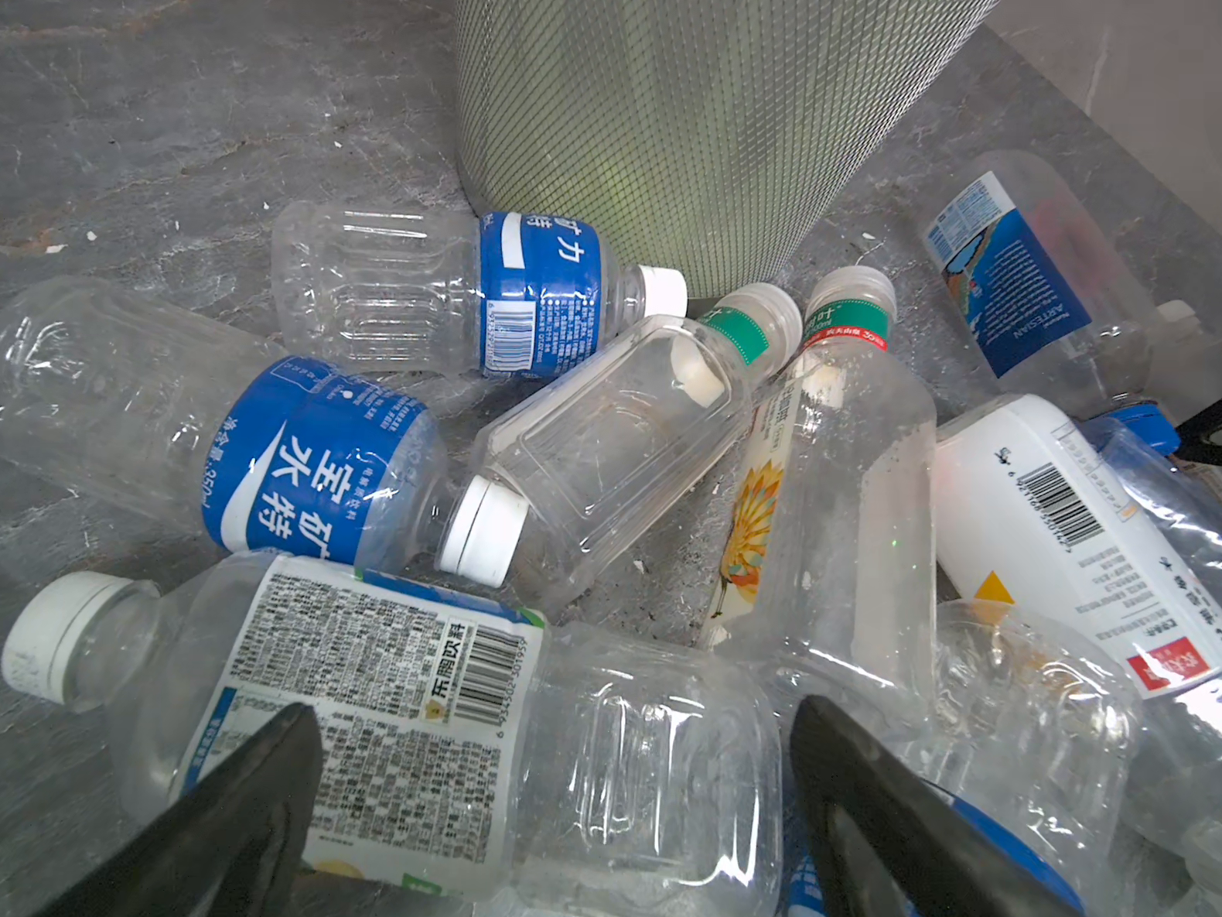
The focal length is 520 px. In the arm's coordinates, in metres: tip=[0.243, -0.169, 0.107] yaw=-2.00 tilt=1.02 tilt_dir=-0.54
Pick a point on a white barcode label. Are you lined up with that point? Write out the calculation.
White barcode label: pixel (396, 691)
Spot straight below the gripper: (530, 747)
Gap right in the picture ≈ -0.032 m
Gap up in the picture ≈ 0.012 m
Picture right, in the arm's axes = (cos(yaw), sin(yaw)) = (cos(-2.00), sin(-2.00)) = (-0.416, -0.909)
Picture up, in the arm's axes = (-sin(yaw), cos(yaw)) = (0.909, -0.416)
Move = gap right * picture right + gap up * picture up = -0.032 * (-0.416, -0.909) + 0.012 * (0.909, -0.416) = (0.024, 0.024) m
New position = tip + move = (0.243, -0.169) + (0.024, 0.024) = (0.267, -0.145) m
Length of the move = sqrt(0.024^2 + 0.024^2) = 0.034 m
Lined up (within 0.02 m)? 0.034 >= 0.02, so no
